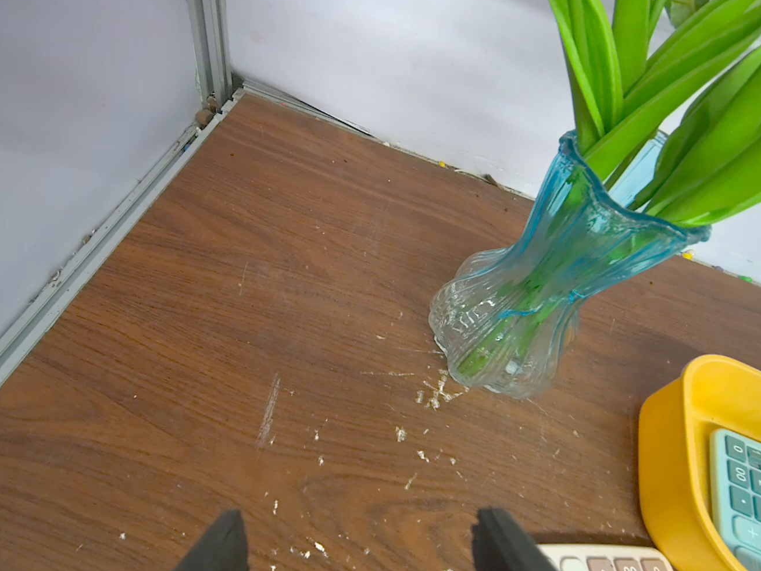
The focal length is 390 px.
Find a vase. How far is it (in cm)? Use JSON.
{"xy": [505, 313], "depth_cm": 27.8}
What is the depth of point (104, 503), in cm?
25.4
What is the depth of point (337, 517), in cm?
27.2
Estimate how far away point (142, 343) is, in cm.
30.9
